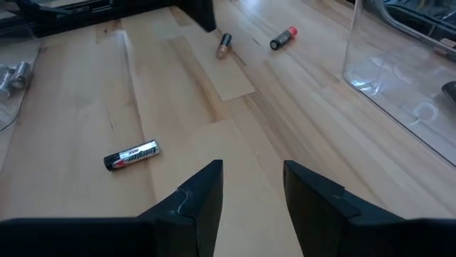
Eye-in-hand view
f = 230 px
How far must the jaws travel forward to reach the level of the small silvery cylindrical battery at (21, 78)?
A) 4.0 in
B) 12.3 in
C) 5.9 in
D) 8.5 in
D) 8.5 in
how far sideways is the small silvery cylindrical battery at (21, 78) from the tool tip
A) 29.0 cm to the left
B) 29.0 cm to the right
A) 29.0 cm to the left
